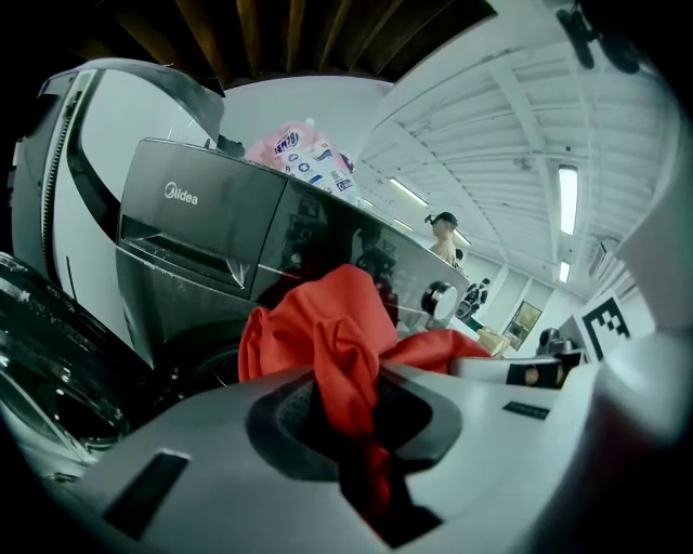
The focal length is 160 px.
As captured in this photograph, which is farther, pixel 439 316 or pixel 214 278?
pixel 439 316

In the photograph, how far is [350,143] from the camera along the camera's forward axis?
1.334 m

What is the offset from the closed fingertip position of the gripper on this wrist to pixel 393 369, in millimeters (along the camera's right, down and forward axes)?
(19, -2, -24)

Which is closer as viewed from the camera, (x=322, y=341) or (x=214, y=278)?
(x=322, y=341)

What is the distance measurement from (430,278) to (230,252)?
26.6 cm

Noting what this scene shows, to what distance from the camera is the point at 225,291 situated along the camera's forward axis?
15.1cm

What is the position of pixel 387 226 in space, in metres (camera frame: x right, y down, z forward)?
(0.046, -0.062, 0.180)

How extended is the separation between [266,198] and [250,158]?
23.7 centimetres

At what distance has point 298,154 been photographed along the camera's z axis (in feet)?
0.926

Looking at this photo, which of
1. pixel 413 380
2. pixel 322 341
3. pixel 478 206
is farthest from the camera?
pixel 478 206

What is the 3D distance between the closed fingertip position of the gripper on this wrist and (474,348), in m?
0.133

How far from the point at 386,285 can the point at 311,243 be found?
4.25 inches

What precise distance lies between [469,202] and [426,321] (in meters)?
3.781

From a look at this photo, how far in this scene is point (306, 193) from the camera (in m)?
0.141

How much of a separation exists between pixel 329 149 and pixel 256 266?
0.326m

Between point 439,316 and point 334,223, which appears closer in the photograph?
point 334,223

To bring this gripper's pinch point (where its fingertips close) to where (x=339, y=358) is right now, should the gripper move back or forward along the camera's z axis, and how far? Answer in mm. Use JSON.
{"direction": "back", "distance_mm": 23}

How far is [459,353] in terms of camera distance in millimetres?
141

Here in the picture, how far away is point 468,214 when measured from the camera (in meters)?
3.148

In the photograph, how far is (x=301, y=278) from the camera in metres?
0.170

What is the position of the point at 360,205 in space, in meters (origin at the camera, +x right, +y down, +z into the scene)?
(0.030, -0.176, 0.359)

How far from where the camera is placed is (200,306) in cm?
14.6

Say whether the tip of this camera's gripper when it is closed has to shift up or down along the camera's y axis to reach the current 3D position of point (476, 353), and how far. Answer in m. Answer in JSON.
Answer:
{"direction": "down", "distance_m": 0.024}

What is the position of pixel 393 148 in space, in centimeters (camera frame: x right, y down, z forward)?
(82.1, -234.3, 238.4)

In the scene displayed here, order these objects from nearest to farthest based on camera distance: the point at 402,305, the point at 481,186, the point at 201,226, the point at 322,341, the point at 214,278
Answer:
1. the point at 322,341
2. the point at 201,226
3. the point at 214,278
4. the point at 402,305
5. the point at 481,186

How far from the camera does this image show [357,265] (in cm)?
18.4

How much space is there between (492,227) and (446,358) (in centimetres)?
456.1
